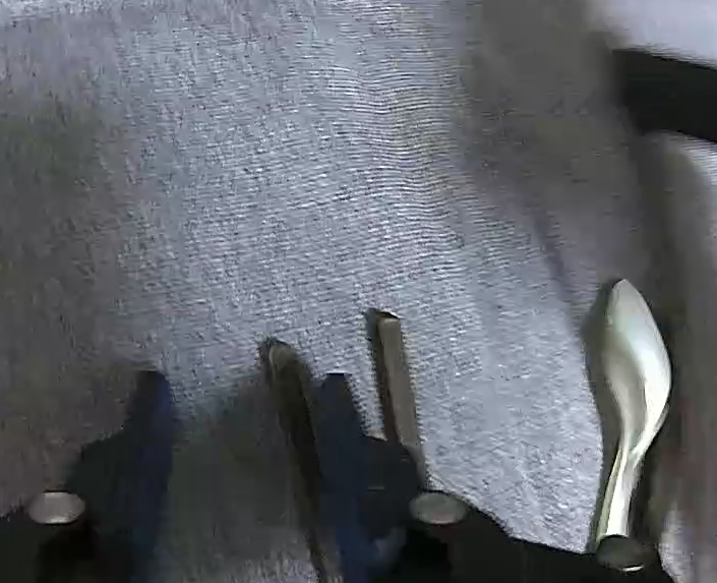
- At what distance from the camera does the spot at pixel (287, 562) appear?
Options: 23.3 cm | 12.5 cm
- 12.5 cm
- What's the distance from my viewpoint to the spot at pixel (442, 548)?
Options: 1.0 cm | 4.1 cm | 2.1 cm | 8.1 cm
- 8.1 cm
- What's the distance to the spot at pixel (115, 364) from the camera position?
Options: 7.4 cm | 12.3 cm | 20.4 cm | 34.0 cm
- 12.3 cm
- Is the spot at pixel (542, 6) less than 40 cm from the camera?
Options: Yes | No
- Yes
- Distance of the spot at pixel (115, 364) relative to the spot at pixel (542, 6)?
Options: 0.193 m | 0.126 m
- 0.193 m
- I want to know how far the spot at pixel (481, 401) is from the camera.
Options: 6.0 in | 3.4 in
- 6.0 in
